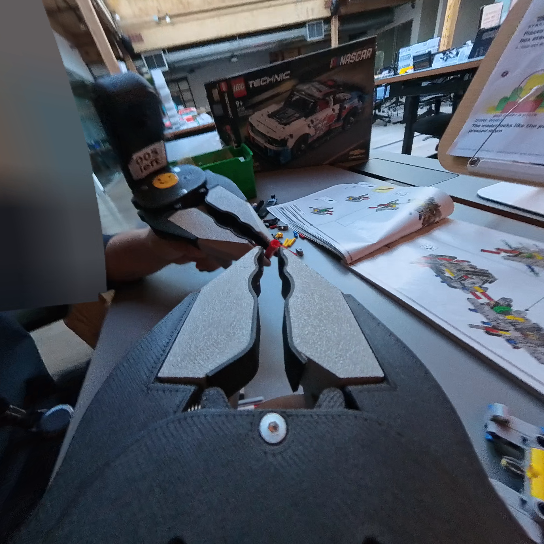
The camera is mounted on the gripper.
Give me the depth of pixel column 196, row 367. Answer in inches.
2.6 in
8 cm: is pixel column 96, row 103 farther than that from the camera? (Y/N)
Y
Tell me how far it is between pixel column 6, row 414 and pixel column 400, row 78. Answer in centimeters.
246.2 cm
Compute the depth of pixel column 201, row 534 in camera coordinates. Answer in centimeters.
3.7 cm
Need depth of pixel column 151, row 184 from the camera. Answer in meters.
0.229 m
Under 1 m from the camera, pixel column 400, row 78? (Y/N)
N
